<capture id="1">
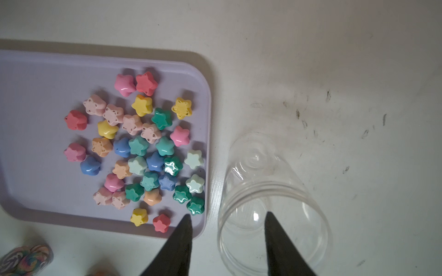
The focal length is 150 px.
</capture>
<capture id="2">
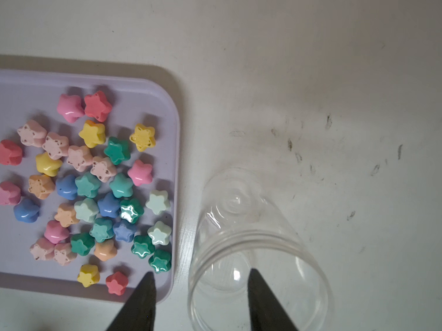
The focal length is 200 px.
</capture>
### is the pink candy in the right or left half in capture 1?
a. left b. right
a

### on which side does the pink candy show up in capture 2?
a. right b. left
b

